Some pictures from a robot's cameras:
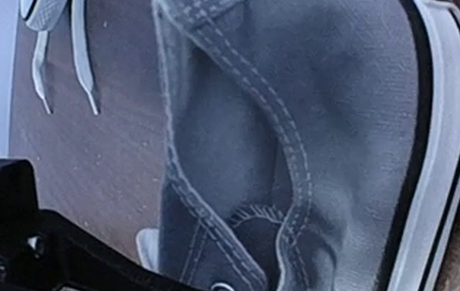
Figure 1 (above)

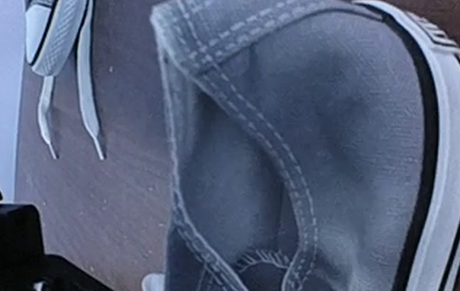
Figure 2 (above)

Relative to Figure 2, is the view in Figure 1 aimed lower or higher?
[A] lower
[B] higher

[A] lower

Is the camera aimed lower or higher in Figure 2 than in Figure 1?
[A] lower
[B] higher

[B] higher

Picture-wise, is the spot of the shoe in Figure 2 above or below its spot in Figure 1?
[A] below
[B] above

[A] below

